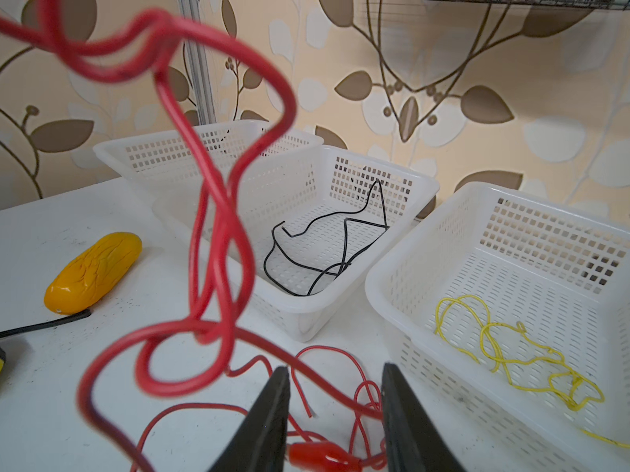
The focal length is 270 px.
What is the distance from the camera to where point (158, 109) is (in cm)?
71.7

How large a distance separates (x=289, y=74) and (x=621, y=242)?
0.645 metres

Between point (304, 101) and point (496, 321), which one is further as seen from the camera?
point (304, 101)

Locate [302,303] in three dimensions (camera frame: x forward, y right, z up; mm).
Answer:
(211, -8, -49)

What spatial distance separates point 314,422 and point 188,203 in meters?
0.284

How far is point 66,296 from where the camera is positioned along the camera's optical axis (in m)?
0.315

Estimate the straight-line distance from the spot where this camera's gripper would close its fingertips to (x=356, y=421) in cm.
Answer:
18.6

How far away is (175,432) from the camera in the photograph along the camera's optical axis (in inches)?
9.42

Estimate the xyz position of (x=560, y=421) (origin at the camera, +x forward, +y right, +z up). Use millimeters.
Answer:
(146, 143, -102)

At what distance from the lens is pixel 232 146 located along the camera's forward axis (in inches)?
26.23

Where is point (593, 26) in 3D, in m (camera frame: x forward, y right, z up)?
(0.307, 0.359, 0.254)

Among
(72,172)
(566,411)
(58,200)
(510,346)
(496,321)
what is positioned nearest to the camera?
(566,411)

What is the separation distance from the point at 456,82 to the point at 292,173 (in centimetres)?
31.4

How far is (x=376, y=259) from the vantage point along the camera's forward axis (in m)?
0.263

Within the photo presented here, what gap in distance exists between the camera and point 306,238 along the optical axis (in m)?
0.457

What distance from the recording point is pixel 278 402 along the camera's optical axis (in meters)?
0.077

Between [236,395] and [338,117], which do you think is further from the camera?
[338,117]

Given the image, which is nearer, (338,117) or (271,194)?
(271,194)

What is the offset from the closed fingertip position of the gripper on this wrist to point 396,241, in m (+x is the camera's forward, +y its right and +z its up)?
(0.196, 0.086, 0.042)

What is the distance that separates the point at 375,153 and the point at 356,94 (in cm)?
11.7

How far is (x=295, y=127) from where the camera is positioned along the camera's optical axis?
650mm

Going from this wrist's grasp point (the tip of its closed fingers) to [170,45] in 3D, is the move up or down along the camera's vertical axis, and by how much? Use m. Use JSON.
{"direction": "up", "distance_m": 0.086}

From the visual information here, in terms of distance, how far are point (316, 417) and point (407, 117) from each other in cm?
47.4

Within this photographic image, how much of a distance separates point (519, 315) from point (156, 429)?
417 mm

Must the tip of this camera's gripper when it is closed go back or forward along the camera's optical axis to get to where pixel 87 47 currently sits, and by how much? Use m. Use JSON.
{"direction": "back", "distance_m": 0.030}

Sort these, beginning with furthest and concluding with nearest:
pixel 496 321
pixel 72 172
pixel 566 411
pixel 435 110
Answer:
pixel 72 172 > pixel 435 110 > pixel 496 321 > pixel 566 411

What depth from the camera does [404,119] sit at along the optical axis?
49.3 centimetres
